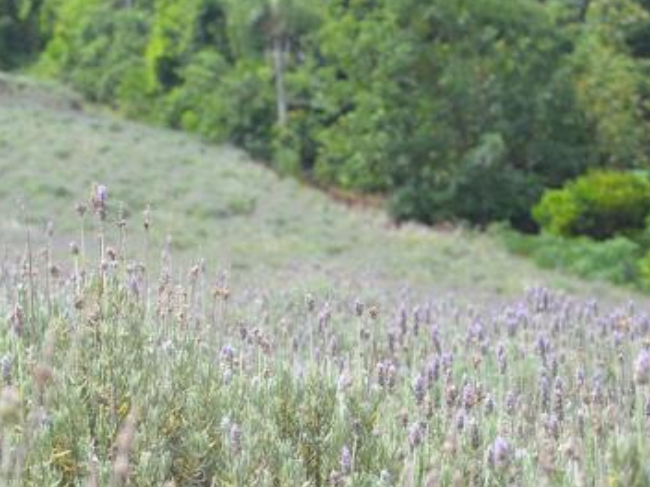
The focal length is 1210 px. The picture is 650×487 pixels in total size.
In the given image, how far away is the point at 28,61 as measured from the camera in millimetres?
42095

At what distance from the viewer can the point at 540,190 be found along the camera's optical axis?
24330mm

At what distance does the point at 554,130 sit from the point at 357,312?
20.9 m

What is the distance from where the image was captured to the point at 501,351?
206 inches

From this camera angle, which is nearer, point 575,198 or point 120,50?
point 575,198

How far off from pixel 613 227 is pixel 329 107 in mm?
7475

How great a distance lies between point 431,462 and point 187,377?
0.93 meters

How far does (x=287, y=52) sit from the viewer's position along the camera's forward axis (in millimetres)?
30391

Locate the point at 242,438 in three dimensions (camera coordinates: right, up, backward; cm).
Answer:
(-23, -56, -345)

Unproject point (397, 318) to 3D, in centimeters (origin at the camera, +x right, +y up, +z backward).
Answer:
(36, -37, -613)

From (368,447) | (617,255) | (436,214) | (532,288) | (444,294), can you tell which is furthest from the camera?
(436,214)

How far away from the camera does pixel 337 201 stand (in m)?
23.8

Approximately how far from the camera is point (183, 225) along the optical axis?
17055mm

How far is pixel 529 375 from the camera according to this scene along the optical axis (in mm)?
5353

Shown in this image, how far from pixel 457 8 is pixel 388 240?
8195 millimetres

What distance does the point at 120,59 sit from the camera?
35.0m

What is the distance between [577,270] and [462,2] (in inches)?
352

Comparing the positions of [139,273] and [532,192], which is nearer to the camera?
[139,273]

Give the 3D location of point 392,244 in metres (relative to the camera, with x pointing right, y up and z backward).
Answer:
(1.00, -0.02, -18.62)

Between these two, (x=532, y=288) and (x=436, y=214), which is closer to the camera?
(x=532, y=288)

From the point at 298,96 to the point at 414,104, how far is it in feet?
16.8

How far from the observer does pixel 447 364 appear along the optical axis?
5.02 metres

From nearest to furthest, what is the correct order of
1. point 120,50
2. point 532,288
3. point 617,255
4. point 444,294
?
1. point 532,288
2. point 444,294
3. point 617,255
4. point 120,50
